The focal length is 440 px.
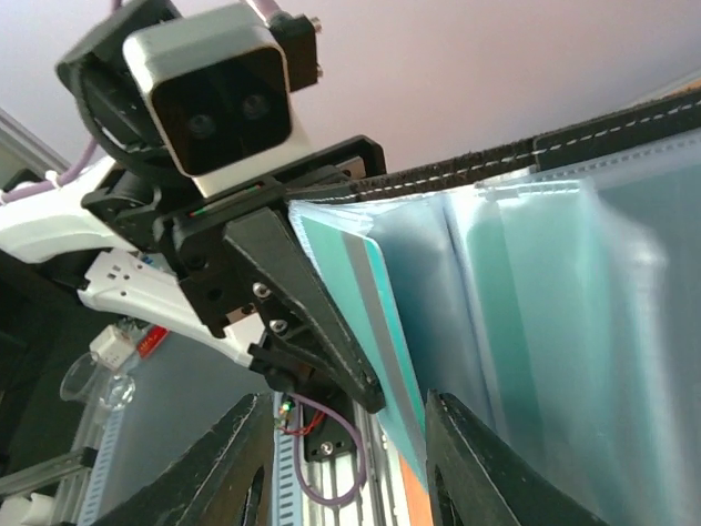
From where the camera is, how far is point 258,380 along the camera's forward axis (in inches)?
25.89

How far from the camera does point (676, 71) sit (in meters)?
0.649

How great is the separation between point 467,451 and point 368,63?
0.612 meters

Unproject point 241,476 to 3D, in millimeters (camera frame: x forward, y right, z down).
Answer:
(71, -18, 35)

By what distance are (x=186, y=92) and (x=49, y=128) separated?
0.638m

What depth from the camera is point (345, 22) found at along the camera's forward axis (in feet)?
1.827

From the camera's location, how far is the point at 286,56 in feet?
0.455

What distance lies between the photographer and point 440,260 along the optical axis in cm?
8.8

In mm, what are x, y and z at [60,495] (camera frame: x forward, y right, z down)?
(732, -494, 396)

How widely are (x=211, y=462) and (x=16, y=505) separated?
98.6 centimetres

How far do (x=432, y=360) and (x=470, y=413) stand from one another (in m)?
0.023

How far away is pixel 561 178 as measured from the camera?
0.075m

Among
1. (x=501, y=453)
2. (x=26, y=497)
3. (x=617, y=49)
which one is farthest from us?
(x=26, y=497)

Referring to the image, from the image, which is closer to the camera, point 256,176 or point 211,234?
point 211,234

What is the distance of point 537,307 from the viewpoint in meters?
0.081

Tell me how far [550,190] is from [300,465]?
54.3 cm

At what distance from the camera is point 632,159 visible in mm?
70

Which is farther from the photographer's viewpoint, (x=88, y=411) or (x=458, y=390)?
(x=88, y=411)

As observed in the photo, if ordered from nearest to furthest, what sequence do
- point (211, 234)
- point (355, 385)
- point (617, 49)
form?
point (355, 385)
point (211, 234)
point (617, 49)

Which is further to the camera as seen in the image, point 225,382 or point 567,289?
point 225,382

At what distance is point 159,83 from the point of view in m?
0.118

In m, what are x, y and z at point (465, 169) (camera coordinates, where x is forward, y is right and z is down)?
(0.085, 0.022, -0.018)

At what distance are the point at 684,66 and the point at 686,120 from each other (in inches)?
30.43
